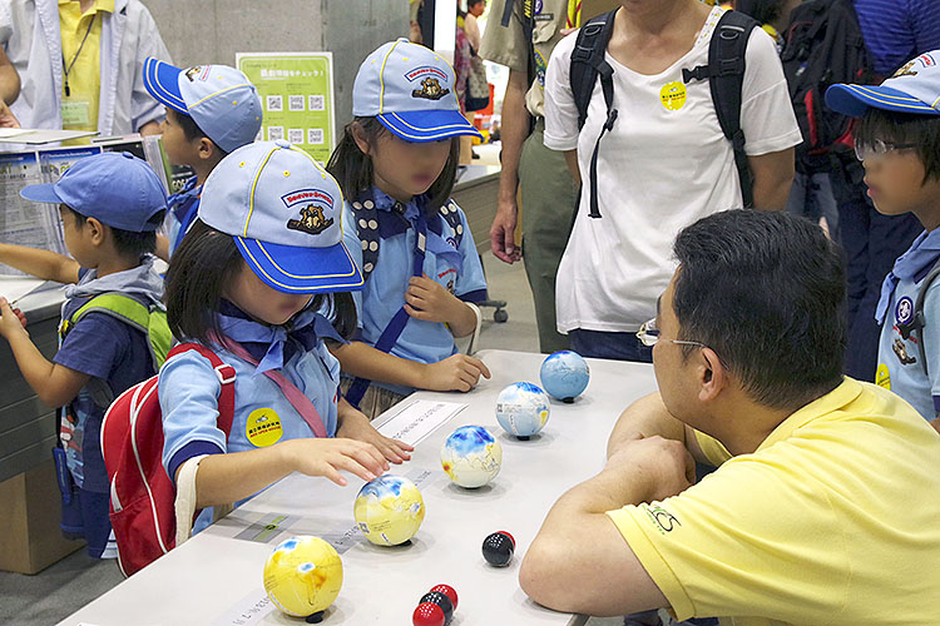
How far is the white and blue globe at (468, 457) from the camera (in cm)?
152.9
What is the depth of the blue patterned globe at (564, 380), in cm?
198.8
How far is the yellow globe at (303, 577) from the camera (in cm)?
115.7
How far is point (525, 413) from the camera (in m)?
1.771
